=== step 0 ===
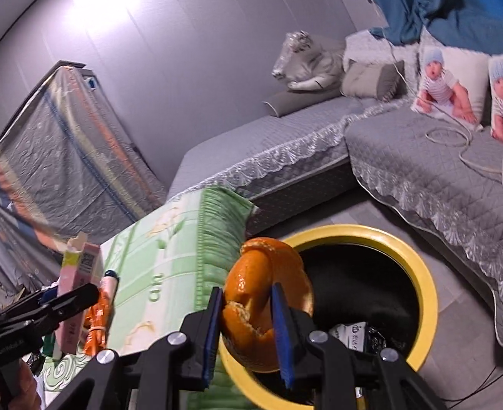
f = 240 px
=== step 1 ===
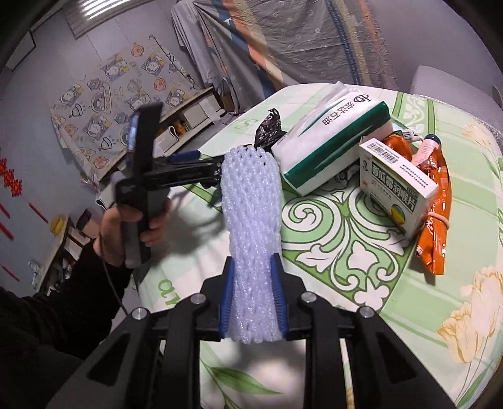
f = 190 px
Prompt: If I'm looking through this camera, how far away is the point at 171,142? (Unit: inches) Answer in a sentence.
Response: The camera depth at the point at 171,142 is 80.8 inches.

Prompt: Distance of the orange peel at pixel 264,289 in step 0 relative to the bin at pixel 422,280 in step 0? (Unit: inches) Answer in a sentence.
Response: Measured point to point, the bin at pixel 422,280 in step 0 and the orange peel at pixel 264,289 in step 0 are 8.6 inches apart.

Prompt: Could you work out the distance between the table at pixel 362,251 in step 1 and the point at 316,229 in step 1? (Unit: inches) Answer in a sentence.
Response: The table at pixel 362,251 in step 1 and the point at 316,229 in step 1 sit about 2.3 inches from each other.

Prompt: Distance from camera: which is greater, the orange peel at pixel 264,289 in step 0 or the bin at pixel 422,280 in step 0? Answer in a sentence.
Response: Of the pair the orange peel at pixel 264,289 in step 0 and the bin at pixel 422,280 in step 0, the one farther out is the bin.

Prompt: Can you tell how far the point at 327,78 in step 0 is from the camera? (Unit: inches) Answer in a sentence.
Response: The point at 327,78 in step 0 has a depth from the camera of 62.1 inches.

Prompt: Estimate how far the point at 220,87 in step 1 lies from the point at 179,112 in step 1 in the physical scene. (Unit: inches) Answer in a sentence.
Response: The Euclidean distance from the point at 179,112 in step 1 to the point at 220,87 in step 1 measures 23.6 inches.

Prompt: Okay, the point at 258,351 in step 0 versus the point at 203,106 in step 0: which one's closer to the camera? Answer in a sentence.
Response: Looking at the point at 258,351 in step 0 and the point at 203,106 in step 0, the camera sits closer to the point at 258,351 in step 0.

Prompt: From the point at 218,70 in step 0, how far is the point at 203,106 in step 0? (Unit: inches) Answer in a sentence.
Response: The segment joining the point at 218,70 in step 0 and the point at 203,106 in step 0 has a length of 13.2 inches.

